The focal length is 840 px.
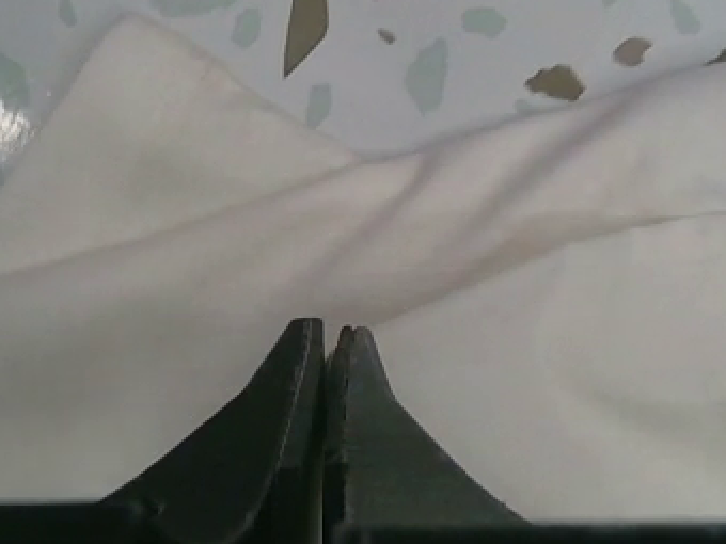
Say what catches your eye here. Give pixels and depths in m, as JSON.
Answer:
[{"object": "white t-shirt", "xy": [641, 295], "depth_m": 0.220}]

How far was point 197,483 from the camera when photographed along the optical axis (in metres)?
0.082

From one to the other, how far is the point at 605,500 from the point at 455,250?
78 mm

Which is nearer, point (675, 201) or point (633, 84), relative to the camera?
point (675, 201)

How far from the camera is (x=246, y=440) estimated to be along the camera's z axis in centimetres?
9.4

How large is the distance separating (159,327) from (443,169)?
8.7cm

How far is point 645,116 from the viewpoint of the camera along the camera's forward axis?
0.764ft

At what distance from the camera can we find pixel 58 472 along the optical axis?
20.8 centimetres

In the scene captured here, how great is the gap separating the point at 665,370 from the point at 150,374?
0.134 meters

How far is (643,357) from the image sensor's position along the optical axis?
220 millimetres

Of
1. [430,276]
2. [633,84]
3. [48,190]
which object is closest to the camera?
[48,190]

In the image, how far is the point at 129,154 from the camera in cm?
21.1

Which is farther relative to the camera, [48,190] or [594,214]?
[594,214]

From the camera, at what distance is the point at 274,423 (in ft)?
0.323

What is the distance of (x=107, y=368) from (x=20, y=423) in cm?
2.4

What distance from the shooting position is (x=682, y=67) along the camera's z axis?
0.259m

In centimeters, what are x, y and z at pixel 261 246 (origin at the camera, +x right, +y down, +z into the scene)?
(-2.7, -0.7, 22.1)

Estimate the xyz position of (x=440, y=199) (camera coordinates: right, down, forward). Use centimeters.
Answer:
(2.2, -2.0, 22.9)
